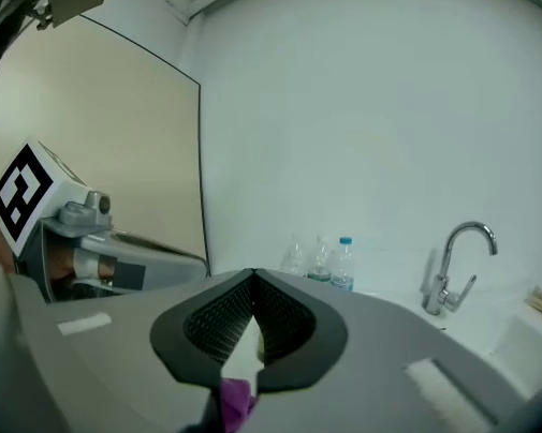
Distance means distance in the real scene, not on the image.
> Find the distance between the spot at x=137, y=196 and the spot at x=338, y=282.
Best guess: 682 mm.
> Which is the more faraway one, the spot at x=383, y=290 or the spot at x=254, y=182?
Probably the spot at x=254, y=182.
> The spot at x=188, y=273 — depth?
About 124 mm.
